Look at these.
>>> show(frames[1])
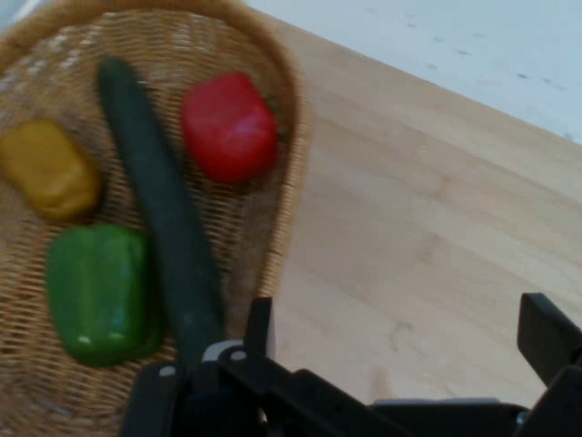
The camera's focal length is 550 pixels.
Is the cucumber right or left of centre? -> Left.
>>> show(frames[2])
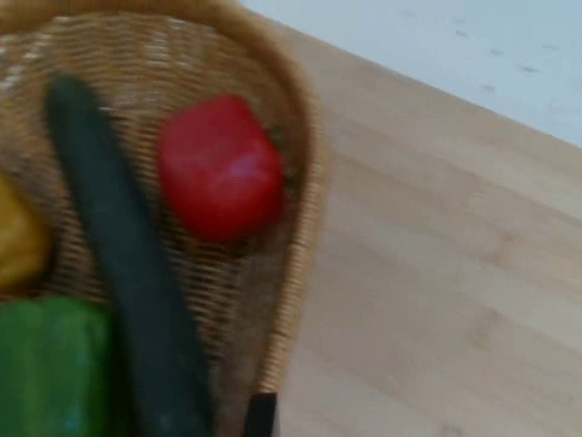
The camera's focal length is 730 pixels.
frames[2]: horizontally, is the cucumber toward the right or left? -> Left.
